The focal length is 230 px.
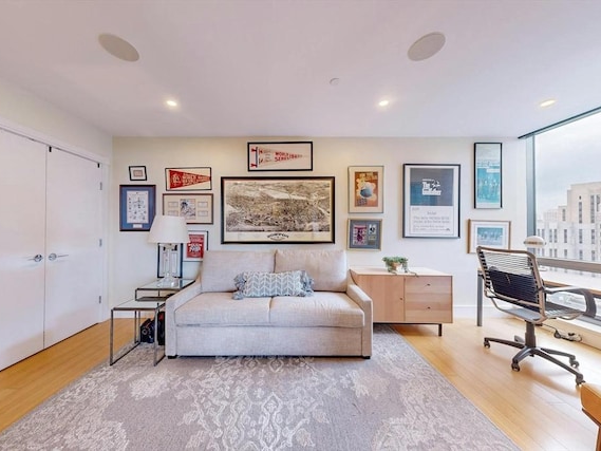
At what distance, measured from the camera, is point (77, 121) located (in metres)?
2.47

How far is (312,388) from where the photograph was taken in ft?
5.62

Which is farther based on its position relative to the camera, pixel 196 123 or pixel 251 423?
pixel 196 123

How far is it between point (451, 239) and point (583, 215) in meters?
1.20

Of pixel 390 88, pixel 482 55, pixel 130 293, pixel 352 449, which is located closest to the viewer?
pixel 352 449

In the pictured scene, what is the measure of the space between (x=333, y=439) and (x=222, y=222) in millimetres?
2462

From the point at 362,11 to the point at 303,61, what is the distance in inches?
19.6

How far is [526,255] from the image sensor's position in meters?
1.99

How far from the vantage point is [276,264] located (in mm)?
2788

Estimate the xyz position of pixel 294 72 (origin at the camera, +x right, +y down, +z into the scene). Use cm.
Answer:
(-6, -121, 182)

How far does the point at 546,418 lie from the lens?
154cm

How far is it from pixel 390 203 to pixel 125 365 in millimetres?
3388

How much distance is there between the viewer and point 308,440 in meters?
1.29

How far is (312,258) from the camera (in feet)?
9.22

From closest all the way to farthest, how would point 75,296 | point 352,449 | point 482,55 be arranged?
point 352,449 < point 482,55 < point 75,296

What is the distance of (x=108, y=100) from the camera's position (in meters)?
2.14

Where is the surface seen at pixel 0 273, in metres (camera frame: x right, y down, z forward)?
(-2.54, 0.40, 1.79)

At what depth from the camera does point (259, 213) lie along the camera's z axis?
3.06 meters

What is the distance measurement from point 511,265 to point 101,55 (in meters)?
3.70

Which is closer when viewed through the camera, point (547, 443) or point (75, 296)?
point (547, 443)

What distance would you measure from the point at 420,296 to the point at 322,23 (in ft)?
8.80

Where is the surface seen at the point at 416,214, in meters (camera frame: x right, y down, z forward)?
(1.55, -0.15, 3.21)

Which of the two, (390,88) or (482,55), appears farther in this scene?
(390,88)
